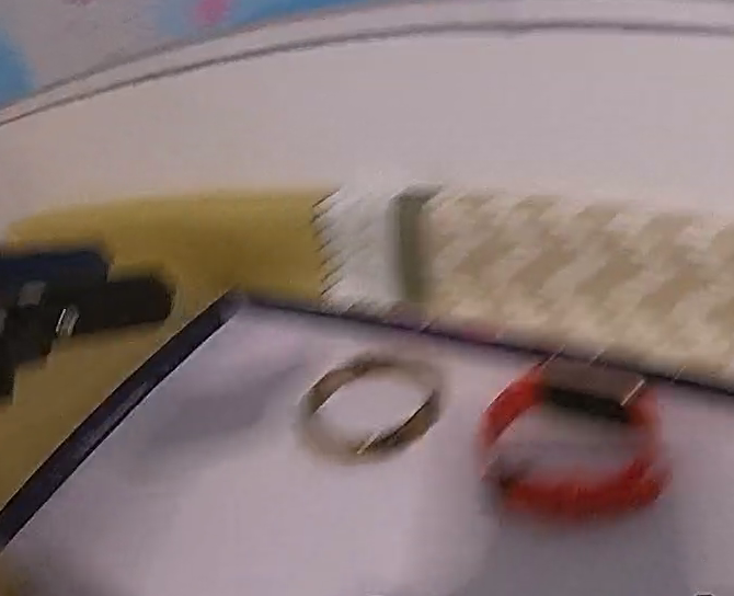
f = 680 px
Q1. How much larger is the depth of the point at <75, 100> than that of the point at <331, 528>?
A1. About 28.3 cm.

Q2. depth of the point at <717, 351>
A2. About 30.3 cm.

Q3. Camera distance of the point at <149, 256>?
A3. About 51.3 cm.

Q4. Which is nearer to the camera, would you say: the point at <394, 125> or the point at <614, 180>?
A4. The point at <614, 180>.

